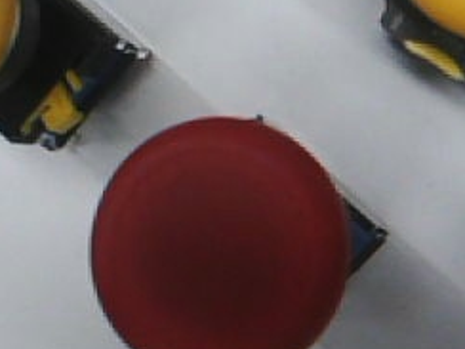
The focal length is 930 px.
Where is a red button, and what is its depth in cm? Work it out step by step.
Pixel: (220, 237)
Edge pixels: (92, 250), (349, 250)
Size in the image = 349 − 92 = 257 px
Real size ≈ 3.8 cm
Depth = focal length × real size / size in the image = 930 × 3.8 / 257 = 13.8 cm
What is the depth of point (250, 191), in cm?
13.3
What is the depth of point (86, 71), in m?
0.185
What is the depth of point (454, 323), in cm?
20.0
